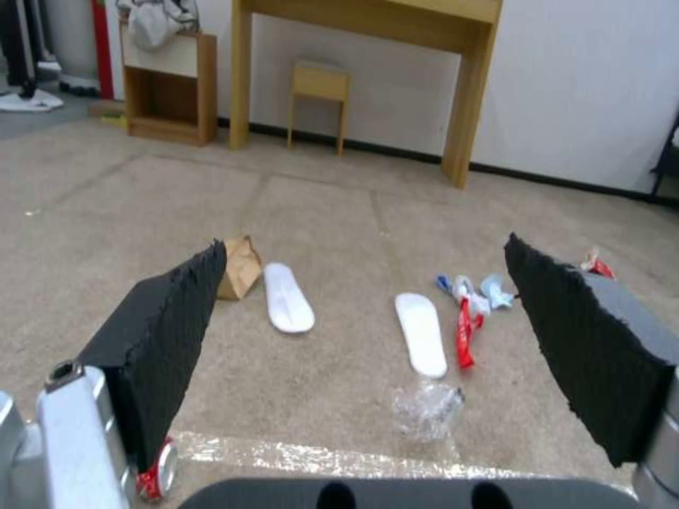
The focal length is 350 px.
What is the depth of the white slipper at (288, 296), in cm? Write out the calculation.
Real size ≈ 9.7 cm
Opposite edges: (268, 308), (300, 290)
Size in pixels = √((300 - 268)² + (308 - 290)²) = 37 px
Distance = focal length × real size / size in pixels = 350 × 9.7 / 37 = 91.8 cm
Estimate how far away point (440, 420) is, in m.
0.62
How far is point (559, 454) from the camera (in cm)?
65.3
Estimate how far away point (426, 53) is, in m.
2.22
